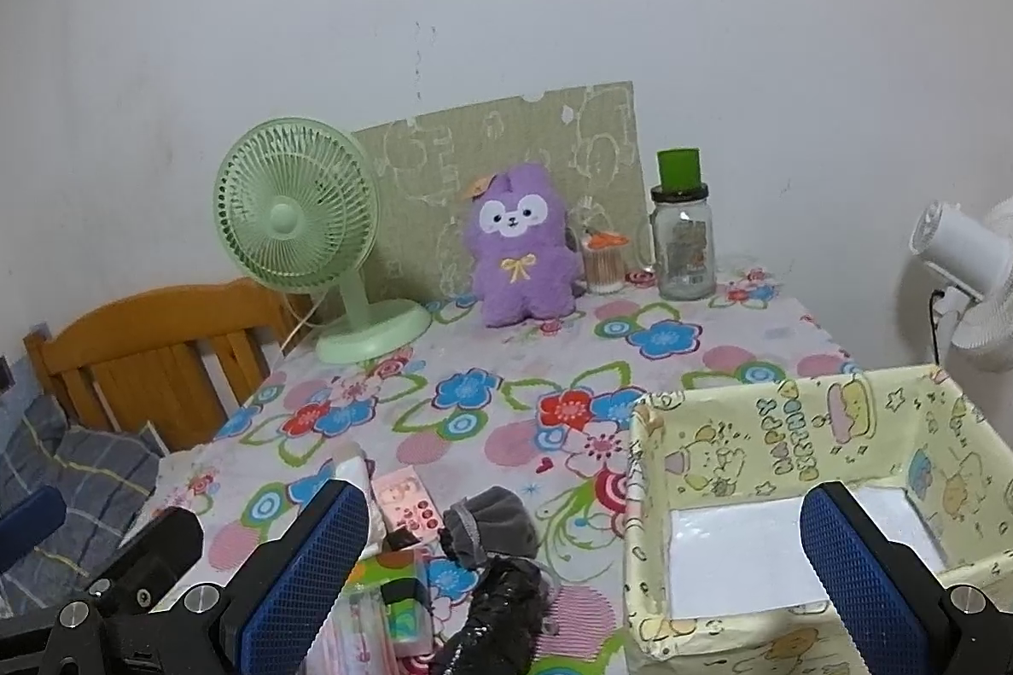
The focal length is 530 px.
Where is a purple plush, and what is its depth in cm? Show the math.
Position in the image: (523, 258)
Edges: (470, 251), (565, 236)
Size in pixels = sqrt((565 - 470)^2 + (251 - 236)^2) = 96 px
Physical size ≈ 12.6 cm
Depth = focal length * physical size / size in pixels = 530 * 12.6 / 96 = 69.6 cm
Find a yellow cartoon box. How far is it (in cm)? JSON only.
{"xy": [902, 435], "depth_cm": 28.6}
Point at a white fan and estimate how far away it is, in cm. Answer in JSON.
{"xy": [1006, 265], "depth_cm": 57.7}
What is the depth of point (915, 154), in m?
0.71
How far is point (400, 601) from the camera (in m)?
0.27
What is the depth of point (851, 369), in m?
0.46
